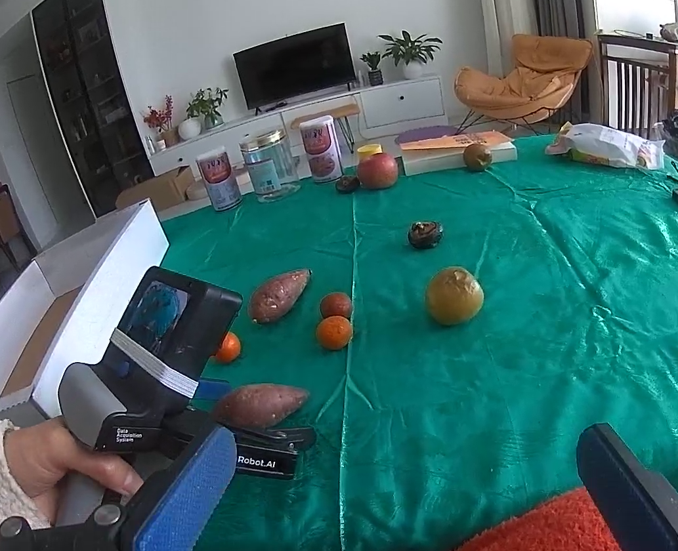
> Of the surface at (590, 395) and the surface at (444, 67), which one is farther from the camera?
The surface at (444, 67) is deeper.
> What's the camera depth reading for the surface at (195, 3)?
Somewhere near 98 in.
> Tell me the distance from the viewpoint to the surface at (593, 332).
Close to 12 in.
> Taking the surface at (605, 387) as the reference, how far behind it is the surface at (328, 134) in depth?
The surface at (328, 134) is farther by 19 in.
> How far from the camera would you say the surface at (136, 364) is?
Its depth is about 8 in.
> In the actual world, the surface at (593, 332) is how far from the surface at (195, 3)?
I'd say 134 in.
